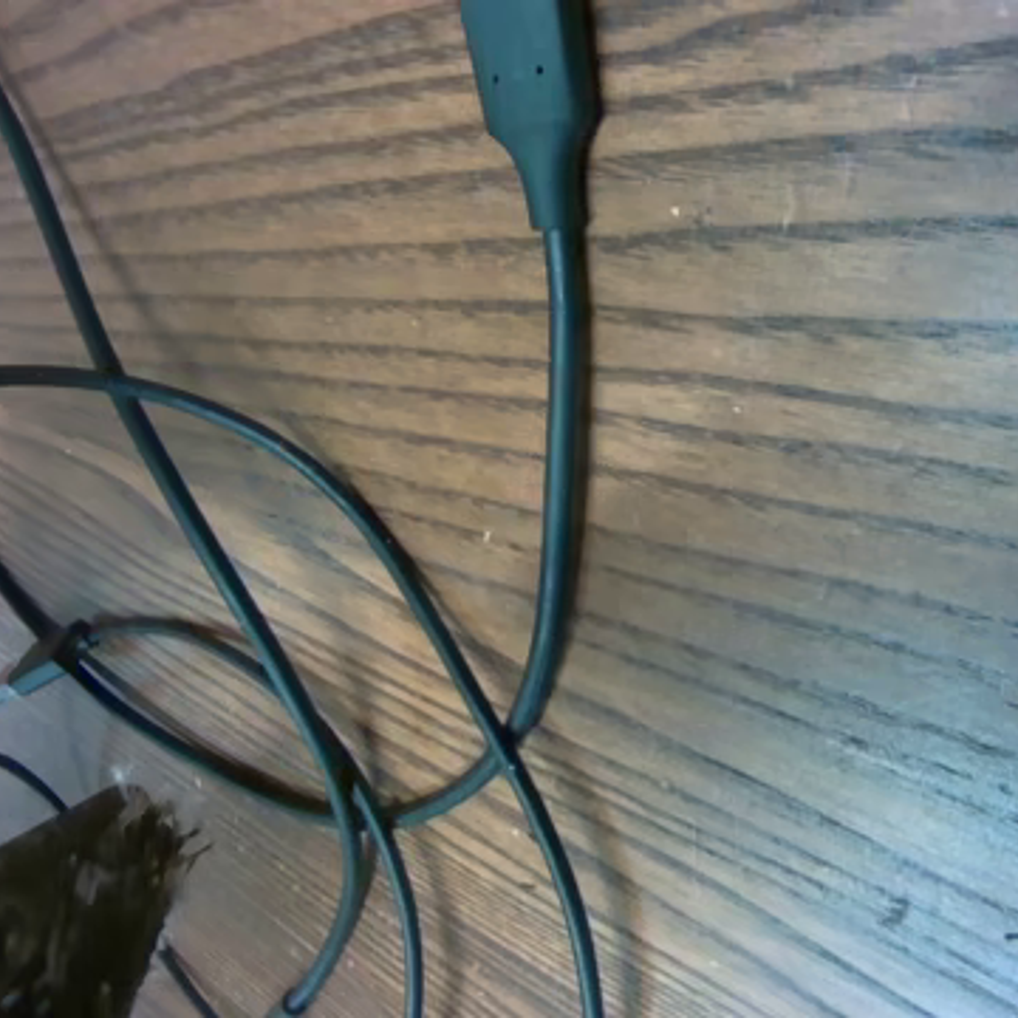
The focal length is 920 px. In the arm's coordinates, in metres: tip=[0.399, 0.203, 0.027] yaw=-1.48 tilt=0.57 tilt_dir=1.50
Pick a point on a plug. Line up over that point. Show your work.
Plug: pixel (550, 66)
Spot straight below the gripper: (772, 694)
Offset right in the image: about -0.028 m
Offset up in the image: about 0.077 m
Image right, in the arm's axes = (cos(yaw), sin(yaw)) = (cos(-1.48), sin(-1.48)) = (0.091, -0.996)
Image up, in the arm's axes = (-sin(yaw), cos(yaw)) = (0.996, 0.091)
Move = offset right * image right + offset up * image up = -0.028 * (0.091, -0.996) + 0.077 * (0.996, 0.091) = (0.074, 0.035) m
Goal = tip + move = (0.399, 0.203) + (0.074, 0.035) = (0.473, 0.238) m
Length of the move = sqrt(0.074^2 + 0.035^2) = 0.082 m
Already lined up (within 0.02 m)? 0.082 >= 0.02, so no
